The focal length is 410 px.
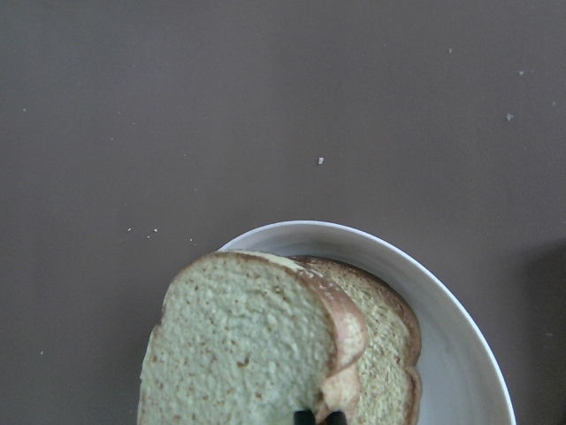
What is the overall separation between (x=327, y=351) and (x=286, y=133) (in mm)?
162

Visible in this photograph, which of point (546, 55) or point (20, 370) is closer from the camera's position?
point (546, 55)

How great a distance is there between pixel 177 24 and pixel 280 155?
143mm

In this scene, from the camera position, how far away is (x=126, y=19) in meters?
0.343

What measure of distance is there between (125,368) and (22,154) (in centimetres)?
23.9

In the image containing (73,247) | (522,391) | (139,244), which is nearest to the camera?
(522,391)

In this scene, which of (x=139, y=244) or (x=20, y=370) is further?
(x=20, y=370)

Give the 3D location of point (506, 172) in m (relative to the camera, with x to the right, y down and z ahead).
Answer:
(0.111, -0.019, 0.204)

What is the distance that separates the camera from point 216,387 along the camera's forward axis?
0.151 m

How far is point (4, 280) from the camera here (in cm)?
40.7

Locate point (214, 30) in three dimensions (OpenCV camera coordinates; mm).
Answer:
(-51, -131, 297)

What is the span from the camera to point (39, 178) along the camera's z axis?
389 mm

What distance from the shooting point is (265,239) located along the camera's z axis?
23.9 cm

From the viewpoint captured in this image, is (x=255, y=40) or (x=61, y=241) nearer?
(x=255, y=40)

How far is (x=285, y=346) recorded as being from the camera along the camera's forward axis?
142 millimetres

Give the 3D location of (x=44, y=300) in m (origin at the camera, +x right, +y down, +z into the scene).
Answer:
(-0.219, 0.082, 0.374)

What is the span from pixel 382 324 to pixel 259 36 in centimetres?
20.2

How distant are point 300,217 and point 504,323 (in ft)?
0.407

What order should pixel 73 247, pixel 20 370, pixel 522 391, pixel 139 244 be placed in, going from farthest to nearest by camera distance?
pixel 20 370, pixel 73 247, pixel 139 244, pixel 522 391

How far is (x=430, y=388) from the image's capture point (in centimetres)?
21.1

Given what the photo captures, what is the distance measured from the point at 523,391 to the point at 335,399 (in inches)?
4.55

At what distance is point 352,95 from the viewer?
24.4cm

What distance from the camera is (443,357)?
0.678ft
